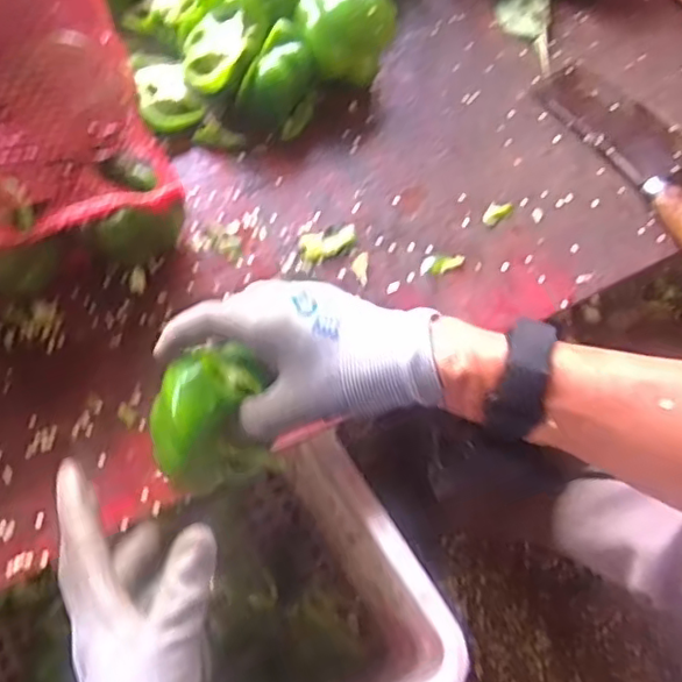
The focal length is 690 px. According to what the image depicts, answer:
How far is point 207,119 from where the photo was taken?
0.63m

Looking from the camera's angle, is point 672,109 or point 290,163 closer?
point 290,163

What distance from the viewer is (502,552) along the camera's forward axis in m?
0.84

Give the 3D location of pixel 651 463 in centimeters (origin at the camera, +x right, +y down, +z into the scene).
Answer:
(15.6, 6.1, 36.7)

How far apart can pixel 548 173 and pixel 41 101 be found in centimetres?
43.8

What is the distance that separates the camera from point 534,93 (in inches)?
26.88

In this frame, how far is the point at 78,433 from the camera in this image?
50.3cm

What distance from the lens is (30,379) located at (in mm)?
517

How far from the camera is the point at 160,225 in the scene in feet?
1.67

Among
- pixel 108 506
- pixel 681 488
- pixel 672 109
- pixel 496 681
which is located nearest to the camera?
pixel 681 488

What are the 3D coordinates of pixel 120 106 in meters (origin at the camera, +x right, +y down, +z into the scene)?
(-0.165, -0.175, 0.496)

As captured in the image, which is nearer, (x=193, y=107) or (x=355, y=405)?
(x=355, y=405)

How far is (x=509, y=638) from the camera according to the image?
81.7cm

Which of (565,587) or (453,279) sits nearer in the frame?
(453,279)

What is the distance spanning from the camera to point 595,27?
71.8 centimetres

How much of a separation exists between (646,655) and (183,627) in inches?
26.97

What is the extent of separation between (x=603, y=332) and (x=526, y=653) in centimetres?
41.9

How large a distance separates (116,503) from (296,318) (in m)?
0.21

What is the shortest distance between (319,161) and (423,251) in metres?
0.13

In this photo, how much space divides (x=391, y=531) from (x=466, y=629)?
330 millimetres

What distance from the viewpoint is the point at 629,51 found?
71.2cm

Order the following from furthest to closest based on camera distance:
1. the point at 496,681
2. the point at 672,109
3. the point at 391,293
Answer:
1. the point at 496,681
2. the point at 672,109
3. the point at 391,293

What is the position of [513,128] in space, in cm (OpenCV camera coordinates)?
(16.5, -20.4, 66.1)
